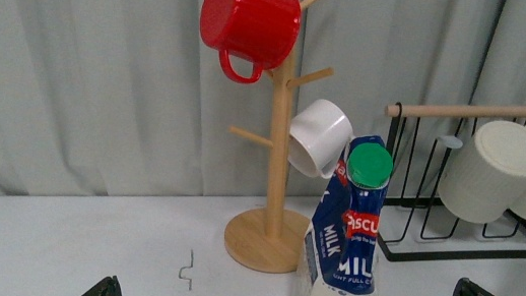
Sweeping your eyes across this photo in one direction, from which side, left or right, should you start so that the green cap @ (370, 166) is seen before the cup @ (250, 20)?
(A) left (B) right
B
Compared with the cup @ (250, 20), does the wooden mug tree @ (264, 237) need the focus ring turned more toward infinity?
(A) yes (B) no
A
Using a camera frame where z increases straight out from the lens, is the z value of the cup @ (250, 20) larger than that of the wooden mug tree @ (264, 237)?
(A) yes (B) no
B
Could the gripper sweep through the whole right half of the photo and hit the green cap @ (370, 166)?
(A) yes (B) no
A
